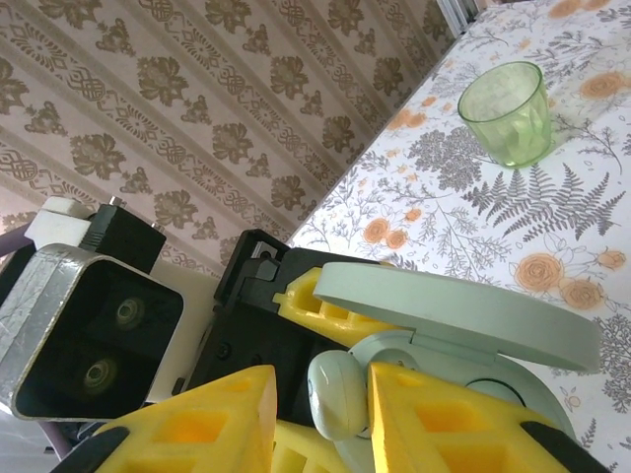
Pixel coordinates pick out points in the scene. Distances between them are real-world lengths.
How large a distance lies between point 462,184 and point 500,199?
0.056 meters

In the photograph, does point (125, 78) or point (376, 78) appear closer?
point (125, 78)

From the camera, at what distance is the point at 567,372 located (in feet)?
1.004

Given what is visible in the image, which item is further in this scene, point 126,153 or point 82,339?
point 126,153

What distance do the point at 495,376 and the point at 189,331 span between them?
0.108 metres

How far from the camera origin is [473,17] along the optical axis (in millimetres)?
701

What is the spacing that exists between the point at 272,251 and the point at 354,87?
1.948 feet

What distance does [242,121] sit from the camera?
619 millimetres

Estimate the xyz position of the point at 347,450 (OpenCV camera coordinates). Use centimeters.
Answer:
(0.8, 5.6, 9.9)

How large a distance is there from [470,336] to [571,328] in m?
0.017

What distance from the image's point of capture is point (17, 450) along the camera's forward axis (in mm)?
310

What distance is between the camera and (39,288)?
0.100m

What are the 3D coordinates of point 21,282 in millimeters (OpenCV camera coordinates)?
(-82, 13, 105)

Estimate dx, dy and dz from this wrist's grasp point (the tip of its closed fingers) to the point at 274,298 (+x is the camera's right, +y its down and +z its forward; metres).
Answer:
(-0.016, -0.014, 0.040)

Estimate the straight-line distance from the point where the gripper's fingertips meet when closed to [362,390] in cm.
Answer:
1.0

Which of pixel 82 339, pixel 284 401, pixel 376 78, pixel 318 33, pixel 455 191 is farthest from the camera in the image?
pixel 376 78

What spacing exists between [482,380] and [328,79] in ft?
2.123

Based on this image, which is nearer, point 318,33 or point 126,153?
point 126,153

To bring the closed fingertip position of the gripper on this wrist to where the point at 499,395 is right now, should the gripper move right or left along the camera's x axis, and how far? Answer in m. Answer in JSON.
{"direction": "right", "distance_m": 0.039}

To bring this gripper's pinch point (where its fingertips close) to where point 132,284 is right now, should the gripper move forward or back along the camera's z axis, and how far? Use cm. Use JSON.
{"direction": "forward", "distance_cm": 1.7}

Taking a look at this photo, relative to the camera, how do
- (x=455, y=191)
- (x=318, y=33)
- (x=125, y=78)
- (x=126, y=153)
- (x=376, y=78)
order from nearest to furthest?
(x=455, y=191) → (x=125, y=78) → (x=126, y=153) → (x=318, y=33) → (x=376, y=78)

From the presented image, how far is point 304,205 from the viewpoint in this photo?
0.731 metres

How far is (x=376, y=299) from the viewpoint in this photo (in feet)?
0.276

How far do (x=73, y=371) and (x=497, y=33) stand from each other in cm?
70.0

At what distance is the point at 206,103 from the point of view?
584mm

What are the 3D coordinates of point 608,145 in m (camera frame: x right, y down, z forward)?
(0.295, -0.092, 0.386)

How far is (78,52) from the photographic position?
0.489 m
